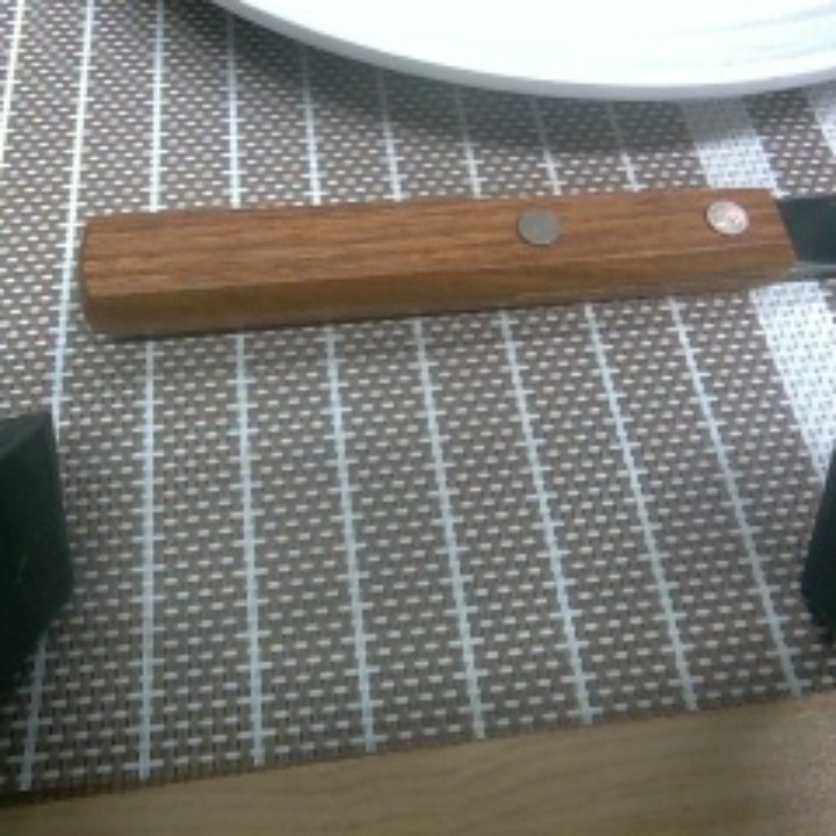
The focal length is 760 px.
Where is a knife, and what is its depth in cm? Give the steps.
Position in the image: (430, 259)
Endpoints: (588, 196), (594, 297)
Span in pixels = √((594 − 588)² + (297 − 196)²) = 101 px
Actual span ≈ 1.4 cm
Distance = focal length × actual span / span in pixels = 760 × 1.4 / 101 = 10.5 cm
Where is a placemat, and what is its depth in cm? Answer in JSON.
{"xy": [360, 524], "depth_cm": 9.6}
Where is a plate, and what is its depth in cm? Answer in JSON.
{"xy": [621, 40], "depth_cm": 12.5}
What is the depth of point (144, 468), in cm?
9.9
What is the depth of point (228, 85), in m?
0.128
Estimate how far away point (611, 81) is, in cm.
10.5
